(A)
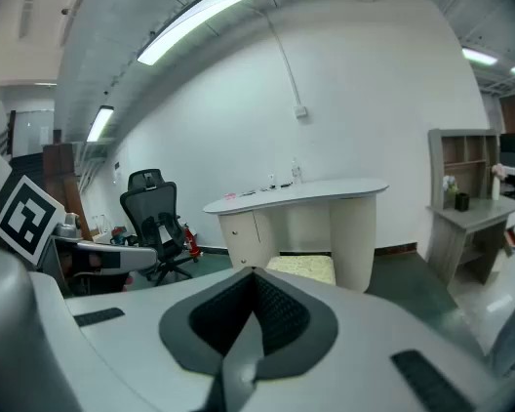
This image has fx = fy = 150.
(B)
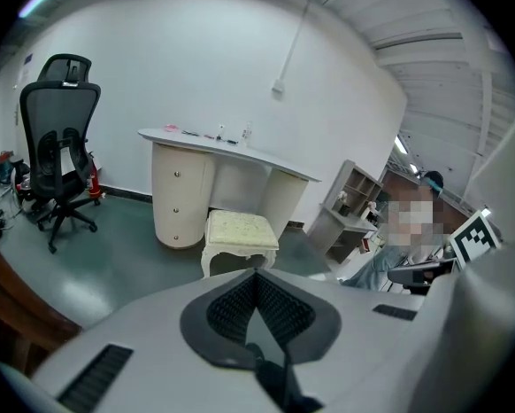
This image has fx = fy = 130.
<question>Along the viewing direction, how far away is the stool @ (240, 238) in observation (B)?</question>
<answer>58 cm</answer>
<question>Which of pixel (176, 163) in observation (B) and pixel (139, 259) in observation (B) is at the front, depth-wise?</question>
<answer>pixel (176, 163) in observation (B)</answer>
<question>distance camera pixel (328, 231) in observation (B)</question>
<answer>144 cm</answer>
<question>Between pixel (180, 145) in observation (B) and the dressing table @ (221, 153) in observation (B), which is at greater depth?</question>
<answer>the dressing table @ (221, 153) in observation (B)</answer>
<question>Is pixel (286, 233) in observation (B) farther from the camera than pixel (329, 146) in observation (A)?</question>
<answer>yes</answer>
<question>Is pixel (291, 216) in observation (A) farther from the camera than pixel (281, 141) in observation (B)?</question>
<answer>yes</answer>
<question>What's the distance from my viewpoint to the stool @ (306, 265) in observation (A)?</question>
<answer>68 cm</answer>
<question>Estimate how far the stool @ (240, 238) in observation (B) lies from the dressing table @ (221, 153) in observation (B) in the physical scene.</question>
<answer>40 cm</answer>
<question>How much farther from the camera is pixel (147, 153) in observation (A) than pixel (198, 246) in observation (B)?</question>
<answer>87 cm</answer>
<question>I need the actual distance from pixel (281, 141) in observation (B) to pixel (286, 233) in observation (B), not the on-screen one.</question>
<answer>98 cm</answer>
